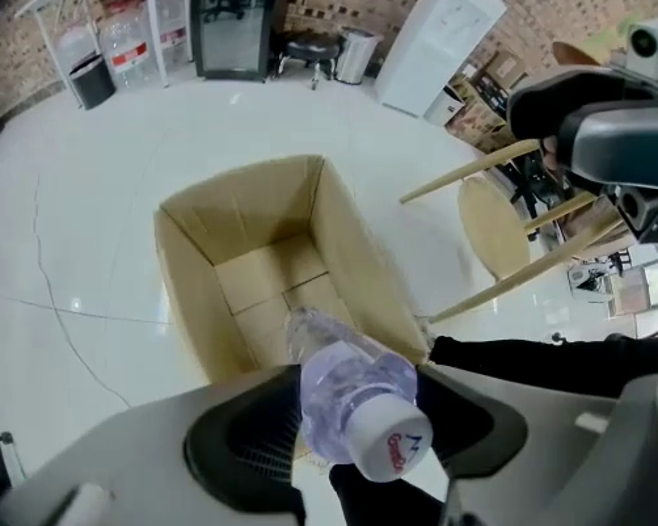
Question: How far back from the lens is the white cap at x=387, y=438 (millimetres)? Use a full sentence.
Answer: Along the camera's viewing axis, the white cap at x=387, y=438 is 54 mm out.

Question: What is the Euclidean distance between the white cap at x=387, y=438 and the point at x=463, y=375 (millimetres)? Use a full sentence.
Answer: distance from the white cap at x=387, y=438 to the point at x=463, y=375 is roughly 39 mm

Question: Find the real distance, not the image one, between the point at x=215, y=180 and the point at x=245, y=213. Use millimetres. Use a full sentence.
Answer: A straight line from the point at x=215, y=180 to the point at x=245, y=213 would be 89 mm long.

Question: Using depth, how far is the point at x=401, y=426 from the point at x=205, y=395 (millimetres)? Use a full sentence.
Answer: The straight-line distance between the point at x=401, y=426 and the point at x=205, y=395 is 71 mm.

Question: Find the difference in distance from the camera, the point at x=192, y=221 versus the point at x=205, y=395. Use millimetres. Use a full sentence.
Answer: The camera's distance to the point at x=192, y=221 is greater than its distance to the point at x=205, y=395 by 227 mm.

